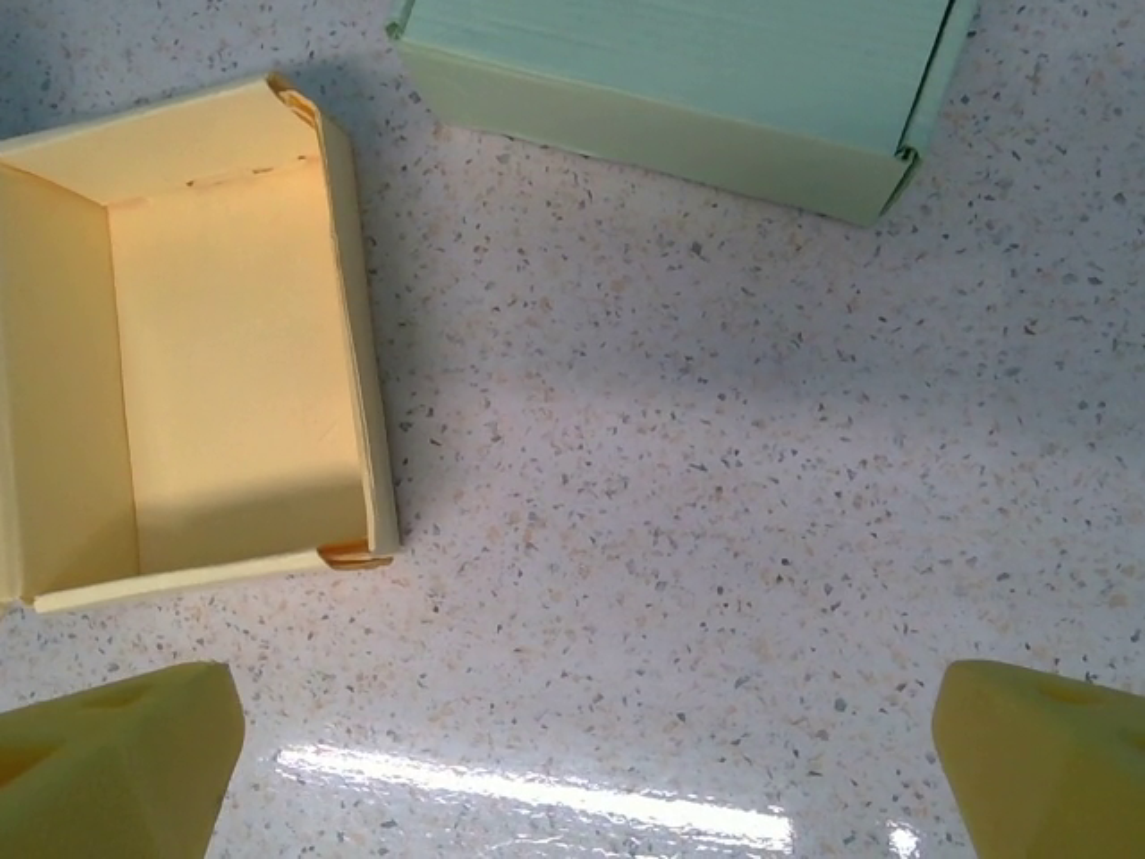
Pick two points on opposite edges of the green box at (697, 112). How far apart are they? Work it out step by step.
True span ≈ 15.1 cm
Opposite edges: (433, 112), (936, 112)
Apparent span = 936 − 433 = 503 px
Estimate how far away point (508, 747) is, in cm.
22.2
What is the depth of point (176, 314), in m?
0.25
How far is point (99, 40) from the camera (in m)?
0.27
